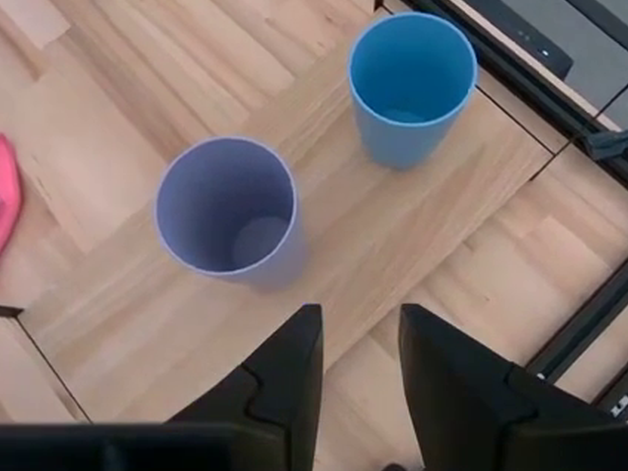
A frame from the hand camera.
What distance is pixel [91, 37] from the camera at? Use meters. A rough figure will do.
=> Its depth is about 0.49 m.
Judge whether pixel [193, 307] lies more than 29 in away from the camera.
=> no
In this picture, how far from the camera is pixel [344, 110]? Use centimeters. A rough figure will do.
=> Roughly 40 cm.
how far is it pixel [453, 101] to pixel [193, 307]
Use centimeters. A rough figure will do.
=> Close to 24 cm.
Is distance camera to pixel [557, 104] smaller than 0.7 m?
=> yes
